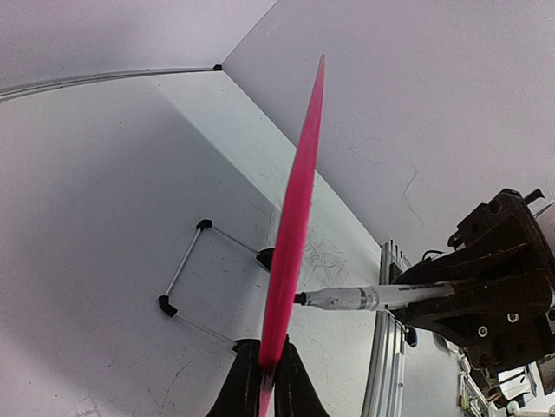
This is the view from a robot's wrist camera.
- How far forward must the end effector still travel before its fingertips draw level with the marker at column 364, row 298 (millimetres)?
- 10 mm
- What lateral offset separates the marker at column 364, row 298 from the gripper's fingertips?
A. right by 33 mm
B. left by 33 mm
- A
